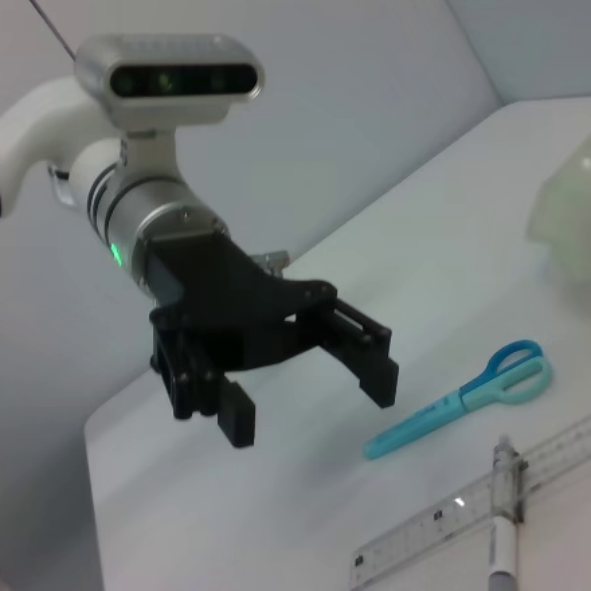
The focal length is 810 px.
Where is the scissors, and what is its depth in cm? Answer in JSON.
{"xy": [461, 398], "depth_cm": 48.2}
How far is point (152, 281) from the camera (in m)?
0.458
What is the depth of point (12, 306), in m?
0.835
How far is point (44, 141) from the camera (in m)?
0.514
